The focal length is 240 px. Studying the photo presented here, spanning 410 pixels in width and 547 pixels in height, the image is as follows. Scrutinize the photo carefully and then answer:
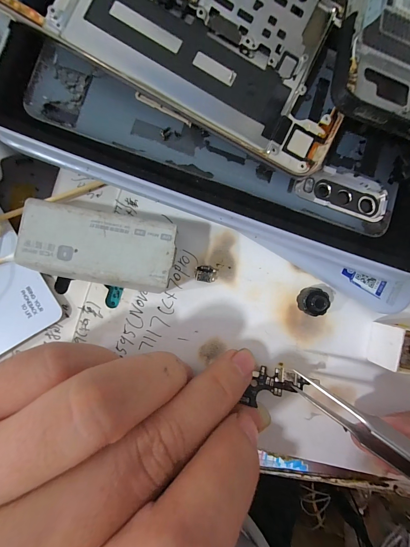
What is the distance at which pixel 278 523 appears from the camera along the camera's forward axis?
49.5 centimetres

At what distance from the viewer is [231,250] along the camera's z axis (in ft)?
0.395

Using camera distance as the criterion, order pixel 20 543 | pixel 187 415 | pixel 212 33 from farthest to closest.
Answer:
pixel 212 33 > pixel 187 415 > pixel 20 543

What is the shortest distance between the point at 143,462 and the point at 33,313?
77 mm

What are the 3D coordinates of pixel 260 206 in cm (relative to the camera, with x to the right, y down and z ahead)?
(2.2, -2.7, 9.9)

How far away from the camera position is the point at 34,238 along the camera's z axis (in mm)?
95

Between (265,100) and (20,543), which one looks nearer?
(20,543)

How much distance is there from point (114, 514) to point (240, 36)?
16.4cm

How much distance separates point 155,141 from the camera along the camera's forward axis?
0.101 meters

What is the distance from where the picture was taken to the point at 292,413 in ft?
0.402

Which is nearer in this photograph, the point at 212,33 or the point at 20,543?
the point at 20,543

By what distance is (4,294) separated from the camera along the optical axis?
0.105 metres

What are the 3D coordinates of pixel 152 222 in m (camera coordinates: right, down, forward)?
(-0.021, -0.021, 0.099)

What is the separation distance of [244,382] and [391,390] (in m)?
0.089

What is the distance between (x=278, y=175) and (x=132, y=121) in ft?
0.214

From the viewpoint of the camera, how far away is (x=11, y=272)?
10.7cm

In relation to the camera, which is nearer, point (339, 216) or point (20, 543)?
point (20, 543)

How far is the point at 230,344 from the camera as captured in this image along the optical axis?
11.9cm

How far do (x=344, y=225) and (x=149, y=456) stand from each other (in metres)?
0.111

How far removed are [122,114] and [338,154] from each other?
0.095 metres

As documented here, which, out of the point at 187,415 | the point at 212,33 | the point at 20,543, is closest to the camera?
the point at 20,543

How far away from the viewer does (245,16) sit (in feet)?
0.322

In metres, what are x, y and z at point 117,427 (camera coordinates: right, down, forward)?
(-0.022, 0.038, 0.061)
